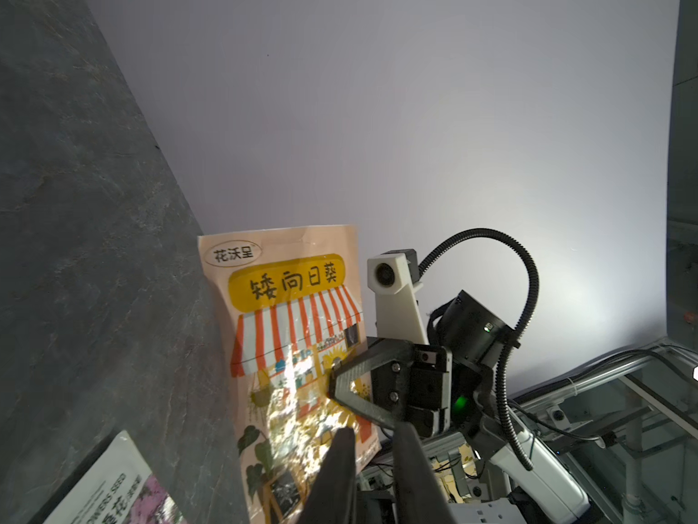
Euclidean distance to the packet from fingertips: 10.3 centimeters
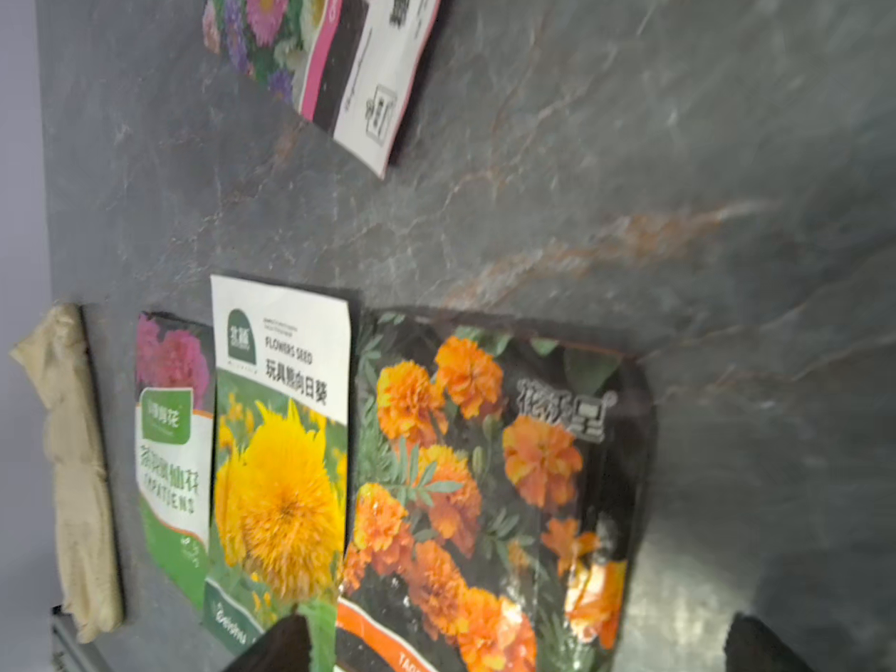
Euclidean distance to the orange-flower packet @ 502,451 from fingertips: 4.8 centimeters
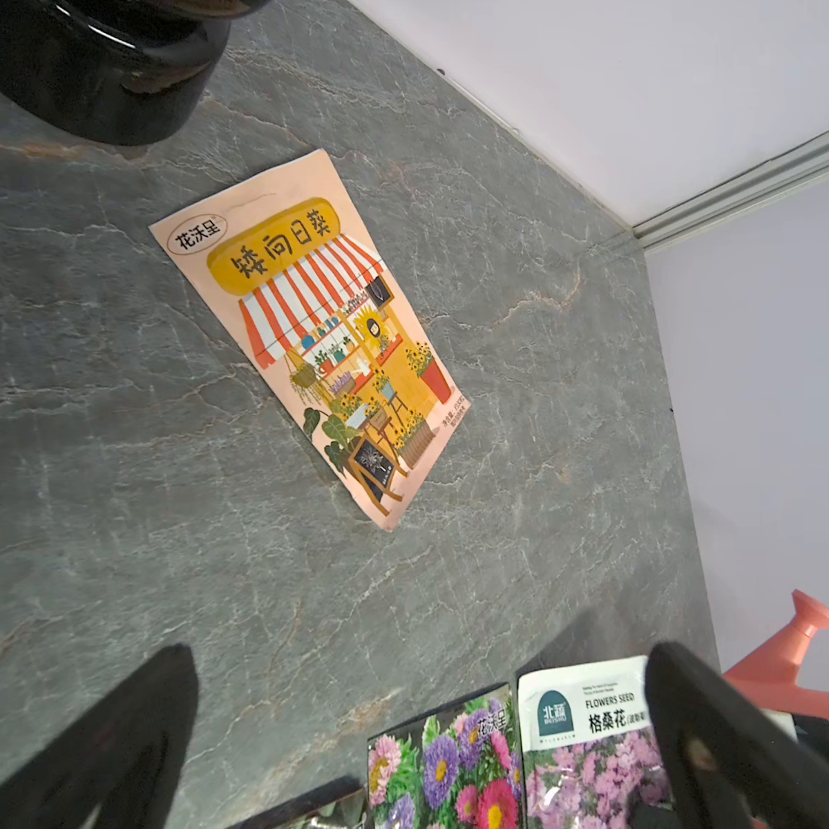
Euclidean distance to the packet @ 444,764 from fingertips: 19.7 centimeters
